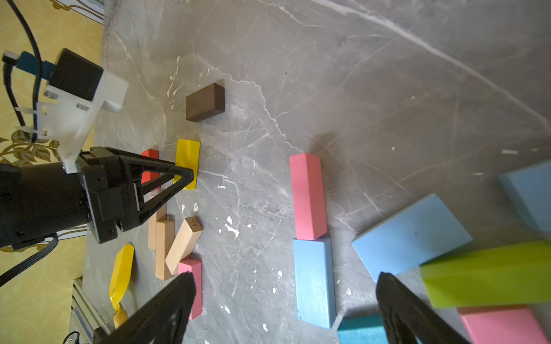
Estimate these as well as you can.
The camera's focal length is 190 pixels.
> What distance along the pointing axis separates the jaws from the teal block located at (360, 330) in mm?
11 millimeters
> Which way must you shift to be aligned with the teal block located at (360, 330): left or right?
(a) right
(b) left
a
> Work out how much the end effector should move sideways and vertically to point at the green block located at (489, 273).
(a) 99 millimeters to the right, 6 millimeters up
(b) 99 millimeters to the left, 6 millimeters up
a
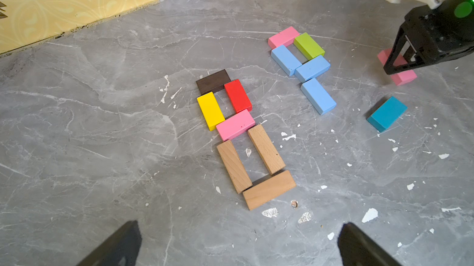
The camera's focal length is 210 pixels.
> What distance along the pointing axis separates the jaws from the held pink block located at (404, 77)?
(a) 68 millimeters
(b) 34 millimeters
(c) 134 millimeters
(d) 266 millimeters
d
> Which way must you shift to be aligned with the held pink block located at (404, 77): left or right?
(a) right
(b) left
a
